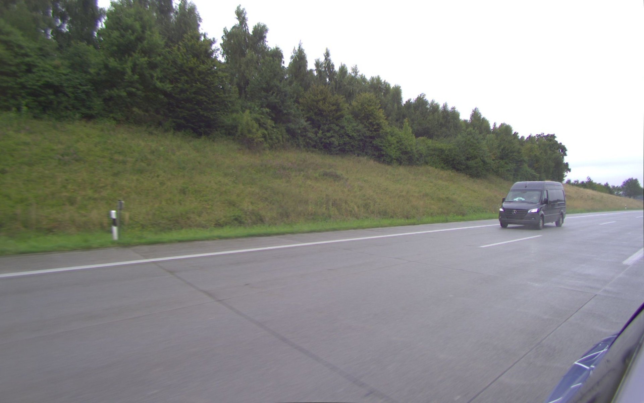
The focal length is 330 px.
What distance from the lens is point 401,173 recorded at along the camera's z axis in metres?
36.5

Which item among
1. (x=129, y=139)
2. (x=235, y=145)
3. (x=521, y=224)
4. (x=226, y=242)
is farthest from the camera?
(x=235, y=145)

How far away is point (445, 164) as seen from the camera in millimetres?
47256

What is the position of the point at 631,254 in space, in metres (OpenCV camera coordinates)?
(8.66, 1.51, 9.17)

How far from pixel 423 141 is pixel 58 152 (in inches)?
1776

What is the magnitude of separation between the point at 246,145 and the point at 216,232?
1561 centimetres

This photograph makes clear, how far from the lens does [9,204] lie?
1185 cm

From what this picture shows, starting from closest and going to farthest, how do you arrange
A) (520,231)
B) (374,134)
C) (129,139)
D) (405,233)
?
(405,233)
(520,231)
(129,139)
(374,134)

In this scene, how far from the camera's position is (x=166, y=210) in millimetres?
15039

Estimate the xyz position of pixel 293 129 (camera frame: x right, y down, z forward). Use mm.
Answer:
(-2360, -6298, 32228)

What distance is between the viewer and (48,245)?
902 centimetres

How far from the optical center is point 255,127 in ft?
89.9

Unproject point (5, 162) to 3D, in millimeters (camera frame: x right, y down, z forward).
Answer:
(-13350, -1434, 14236)

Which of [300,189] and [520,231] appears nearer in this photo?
[520,231]

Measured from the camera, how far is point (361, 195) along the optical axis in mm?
24790

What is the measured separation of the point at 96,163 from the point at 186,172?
14.3 ft

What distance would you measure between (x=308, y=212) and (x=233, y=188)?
4574 millimetres

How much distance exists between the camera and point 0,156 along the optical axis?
47.5ft

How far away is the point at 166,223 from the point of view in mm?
14115

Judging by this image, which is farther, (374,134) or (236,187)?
(374,134)

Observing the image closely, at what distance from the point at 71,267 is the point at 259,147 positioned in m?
21.6

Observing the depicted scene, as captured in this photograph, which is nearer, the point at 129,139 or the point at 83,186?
the point at 83,186

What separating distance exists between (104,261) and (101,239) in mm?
2941
